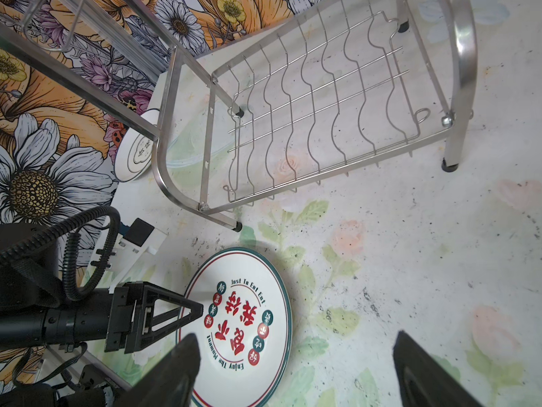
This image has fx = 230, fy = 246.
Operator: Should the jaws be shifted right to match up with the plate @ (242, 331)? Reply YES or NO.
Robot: NO
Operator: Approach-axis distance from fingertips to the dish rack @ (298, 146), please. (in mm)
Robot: The dish rack @ (298, 146): 307 mm.
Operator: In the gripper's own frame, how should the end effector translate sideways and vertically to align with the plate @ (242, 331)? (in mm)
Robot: Move 77 mm to the left and 194 mm down.
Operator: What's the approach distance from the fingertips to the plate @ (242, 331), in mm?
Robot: 154 mm.
